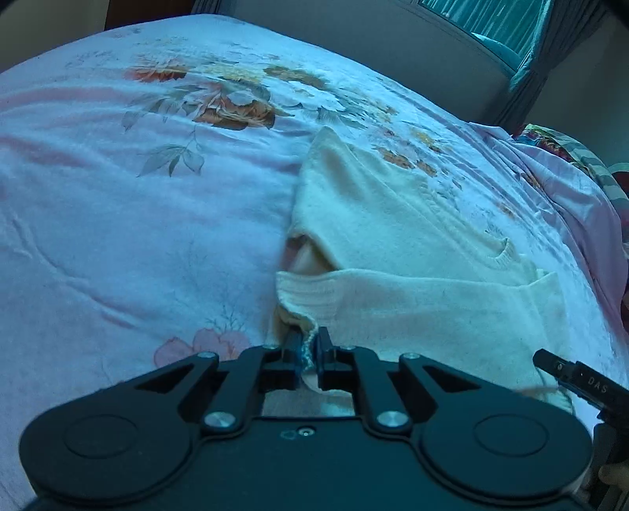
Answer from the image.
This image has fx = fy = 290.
Q: How much deeper does the sweater at pixel (413,244) sit in the image than the bed at pixel (137,219)?
(a) 2.9 inches
(b) 1.7 inches
A: (a)
Q: What's the range from the camera to the ribbed cuff at pixel (307,298)?
(a) 6.4 inches
(b) 4.5 inches
(c) 9.2 inches
A: (a)
Q: Estimate the distance that separates the ribbed cuff at pixel (307,298) and the sweater at pixel (413,244).
(a) 4.8 inches
(b) 7.8 inches
A: (a)
Q: What is the depth value of the surface at (164,395)?
(a) 2.5 inches
(b) 3.9 inches
A: (a)
